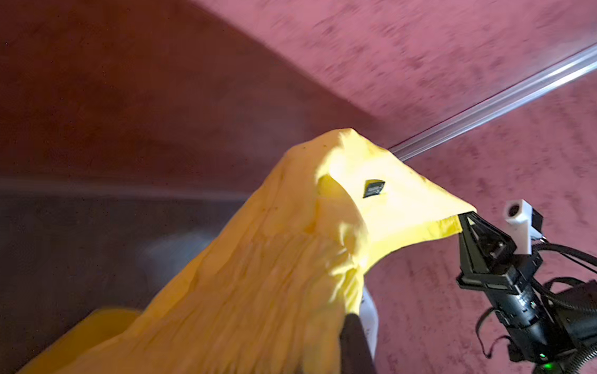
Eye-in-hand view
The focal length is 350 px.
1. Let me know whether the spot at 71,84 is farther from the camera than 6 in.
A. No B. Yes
B. Yes
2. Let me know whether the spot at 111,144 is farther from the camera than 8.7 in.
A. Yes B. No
A. Yes
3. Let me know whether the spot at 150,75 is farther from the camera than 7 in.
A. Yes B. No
A. Yes
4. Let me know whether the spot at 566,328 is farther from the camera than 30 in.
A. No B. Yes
A. No
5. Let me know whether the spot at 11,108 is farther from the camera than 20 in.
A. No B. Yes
A. No
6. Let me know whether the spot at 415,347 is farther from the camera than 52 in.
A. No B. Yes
A. No
